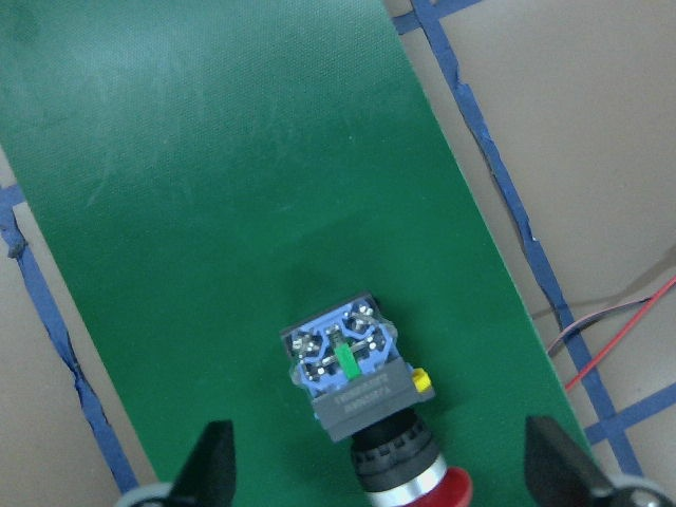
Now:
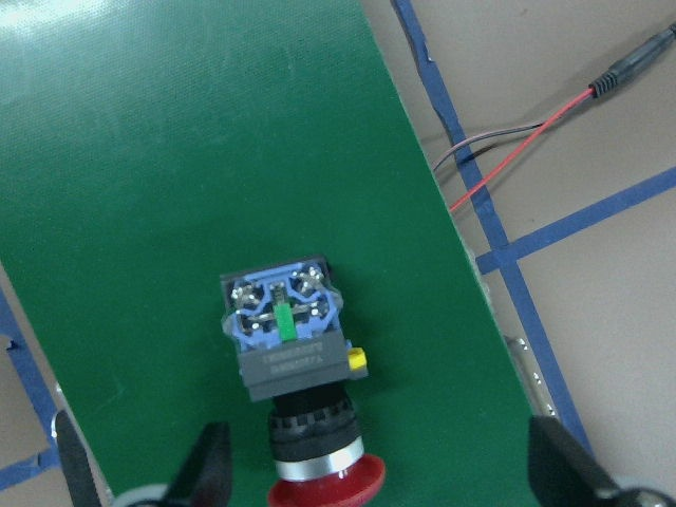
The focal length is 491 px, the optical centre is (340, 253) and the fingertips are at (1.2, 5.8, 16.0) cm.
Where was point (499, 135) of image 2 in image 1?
[603, 310]
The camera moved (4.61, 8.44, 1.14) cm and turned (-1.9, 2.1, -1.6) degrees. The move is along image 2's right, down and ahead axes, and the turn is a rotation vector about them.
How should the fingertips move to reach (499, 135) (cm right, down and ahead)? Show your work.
Match in image 1: (603, 310)
Lens distortion: small
Without the rotation = (603, 310) rotated by (1.9, -2.1, 1.6) degrees = (578, 300)
Shift in y = 300 - 135 = 165 px
Pixels from centre = 300 - 253 = 47 px
Depth = (focal length * move down - pixels from centre * move ahead) / shift = (491 * 8.44 - 47 * 1.14) / 165 = (4144.04 - 53.58) / 165 = 4090.46 / 165 = 24.8 cm
Right of the camera = (x - centre x) * depth / focal length = (499 - 340) * 24.8 / 491 = 8.0 cm
Down from the camera = (y - centre y) * depth / focal length = (135 - 253) * 24.8 / 491 = -6.0 cm
From the fingertips = (right, down, depth) - fingertips = (8.0, -6.0, 24.8) - (1.2, 5.8, 16.0) = (6.8, -11.8, 8.8) cm
Between the fingers? no
